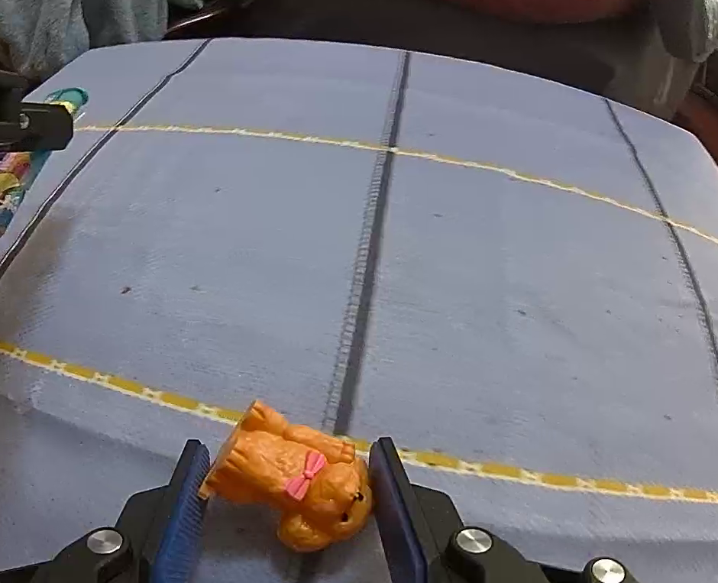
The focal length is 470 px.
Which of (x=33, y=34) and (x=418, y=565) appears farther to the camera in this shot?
(x=33, y=34)

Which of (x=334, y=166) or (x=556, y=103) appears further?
(x=556, y=103)

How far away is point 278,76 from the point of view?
0.963 ft

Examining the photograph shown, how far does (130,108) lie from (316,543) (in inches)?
11.16

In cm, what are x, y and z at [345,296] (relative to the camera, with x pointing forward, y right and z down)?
(17.2, -0.5, 0.2)

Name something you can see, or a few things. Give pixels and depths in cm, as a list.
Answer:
- orange toy dog (298, 480): 10.0 cm

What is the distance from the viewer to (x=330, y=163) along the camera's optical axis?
0.226 metres

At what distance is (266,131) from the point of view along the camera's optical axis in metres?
0.244

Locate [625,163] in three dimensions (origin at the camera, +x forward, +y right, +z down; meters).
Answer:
(0.261, 0.175, -0.085)

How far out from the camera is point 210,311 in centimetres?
16.4

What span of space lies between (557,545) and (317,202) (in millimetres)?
165

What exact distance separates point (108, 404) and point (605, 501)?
168 mm

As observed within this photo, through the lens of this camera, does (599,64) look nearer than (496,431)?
No

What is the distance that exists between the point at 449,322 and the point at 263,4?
0.666 metres

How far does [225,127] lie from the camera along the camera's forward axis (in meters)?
0.247

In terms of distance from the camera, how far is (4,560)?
0.312 ft

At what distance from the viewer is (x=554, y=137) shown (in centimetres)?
26.7

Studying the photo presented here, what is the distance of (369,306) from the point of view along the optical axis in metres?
0.170
